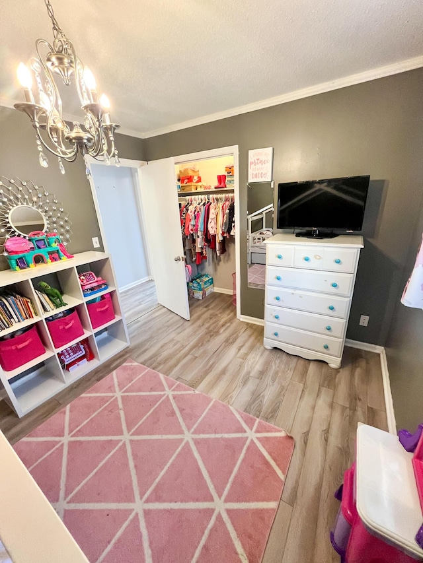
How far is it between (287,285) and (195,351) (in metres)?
1.18

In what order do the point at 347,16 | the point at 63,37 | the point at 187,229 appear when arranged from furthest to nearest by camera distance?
1. the point at 187,229
2. the point at 347,16
3. the point at 63,37

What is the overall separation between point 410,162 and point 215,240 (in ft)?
7.48

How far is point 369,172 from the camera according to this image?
6.16ft

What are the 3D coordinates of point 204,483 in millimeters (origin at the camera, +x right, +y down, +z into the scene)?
(-40, 1162, 1298)

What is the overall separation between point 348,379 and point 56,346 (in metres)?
2.55

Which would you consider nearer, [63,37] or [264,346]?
[63,37]

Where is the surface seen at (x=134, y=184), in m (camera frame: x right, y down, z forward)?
(-1.37, -1.73, 4.03)

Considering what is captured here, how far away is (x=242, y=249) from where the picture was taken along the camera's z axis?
2.70 m

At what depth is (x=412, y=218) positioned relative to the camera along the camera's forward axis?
1.80 m

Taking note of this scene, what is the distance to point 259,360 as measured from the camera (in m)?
2.23

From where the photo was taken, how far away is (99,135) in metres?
1.09

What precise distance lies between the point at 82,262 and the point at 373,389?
2.69 metres

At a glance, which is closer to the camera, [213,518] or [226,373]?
[213,518]

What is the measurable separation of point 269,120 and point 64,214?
7.19 ft

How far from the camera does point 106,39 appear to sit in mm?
1216

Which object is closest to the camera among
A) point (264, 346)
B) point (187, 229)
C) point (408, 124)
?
point (408, 124)

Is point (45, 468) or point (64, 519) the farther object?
point (45, 468)

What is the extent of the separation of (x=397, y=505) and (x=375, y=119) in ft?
7.73

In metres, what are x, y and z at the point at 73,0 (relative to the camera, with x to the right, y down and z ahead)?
(-0.60, -1.22, 0.98)

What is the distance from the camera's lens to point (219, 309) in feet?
10.9

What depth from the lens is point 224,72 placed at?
5.16 ft

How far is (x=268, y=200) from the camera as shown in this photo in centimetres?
235
